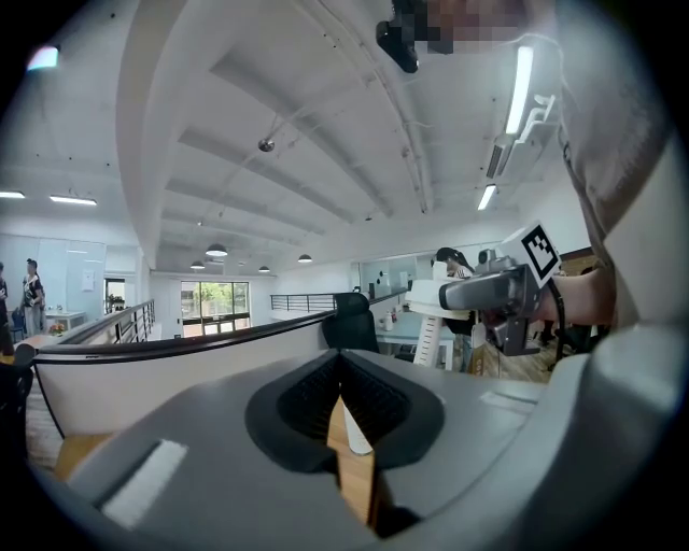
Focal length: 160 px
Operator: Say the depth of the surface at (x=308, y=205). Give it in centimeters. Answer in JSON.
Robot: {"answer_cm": 474.6}
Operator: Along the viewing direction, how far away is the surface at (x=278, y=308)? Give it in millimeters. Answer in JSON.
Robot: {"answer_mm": 6861}
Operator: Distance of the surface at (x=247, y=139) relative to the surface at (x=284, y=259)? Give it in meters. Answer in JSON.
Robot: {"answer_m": 5.561}
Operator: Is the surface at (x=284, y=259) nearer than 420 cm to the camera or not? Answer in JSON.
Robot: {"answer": false}
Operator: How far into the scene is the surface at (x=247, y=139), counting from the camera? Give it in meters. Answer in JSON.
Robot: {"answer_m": 2.117}
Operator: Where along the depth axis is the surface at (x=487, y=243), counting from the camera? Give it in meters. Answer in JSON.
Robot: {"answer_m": 4.022}
